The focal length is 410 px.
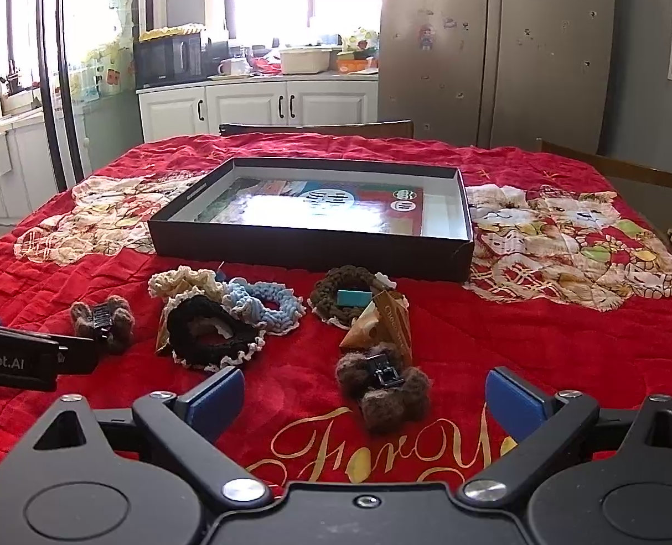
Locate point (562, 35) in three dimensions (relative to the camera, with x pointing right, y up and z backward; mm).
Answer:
(827, 891, -1179)

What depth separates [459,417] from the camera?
229mm

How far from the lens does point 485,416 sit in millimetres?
228

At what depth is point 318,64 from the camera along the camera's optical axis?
6.166 ft

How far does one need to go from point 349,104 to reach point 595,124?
3.637 feet

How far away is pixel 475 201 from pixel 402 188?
0.10 m

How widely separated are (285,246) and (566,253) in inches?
11.59

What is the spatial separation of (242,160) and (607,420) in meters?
0.56

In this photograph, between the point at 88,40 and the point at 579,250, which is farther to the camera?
the point at 88,40

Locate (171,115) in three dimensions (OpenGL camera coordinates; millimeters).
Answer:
(-907, 848, -2013)

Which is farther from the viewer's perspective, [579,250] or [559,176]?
[559,176]

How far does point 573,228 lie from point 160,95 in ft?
7.11

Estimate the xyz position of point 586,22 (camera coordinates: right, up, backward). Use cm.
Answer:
(92.2, 95.0, -112.5)

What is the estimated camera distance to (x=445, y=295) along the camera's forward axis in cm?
34.0

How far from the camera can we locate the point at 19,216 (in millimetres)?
2354

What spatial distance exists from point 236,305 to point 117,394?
10.9 cm

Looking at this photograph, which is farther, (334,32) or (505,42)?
(334,32)

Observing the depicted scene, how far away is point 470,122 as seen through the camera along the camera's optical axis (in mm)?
1439

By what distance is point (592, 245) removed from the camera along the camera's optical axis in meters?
0.41

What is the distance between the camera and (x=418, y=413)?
0.739ft

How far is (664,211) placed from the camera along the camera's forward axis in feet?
1.76

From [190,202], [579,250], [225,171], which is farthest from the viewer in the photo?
[225,171]

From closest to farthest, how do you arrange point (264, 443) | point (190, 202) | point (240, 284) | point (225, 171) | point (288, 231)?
point (264, 443)
point (240, 284)
point (288, 231)
point (190, 202)
point (225, 171)
